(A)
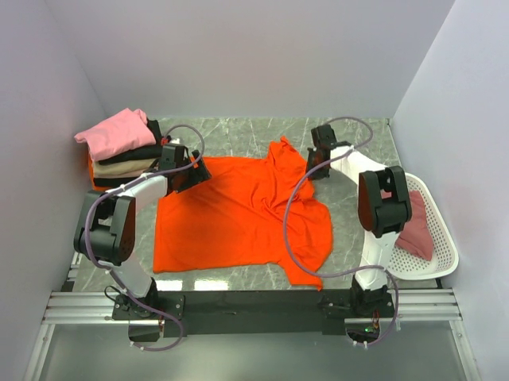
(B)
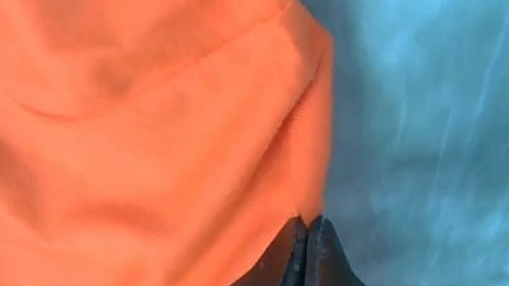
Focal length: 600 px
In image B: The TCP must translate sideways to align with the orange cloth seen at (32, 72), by 8 cm left.
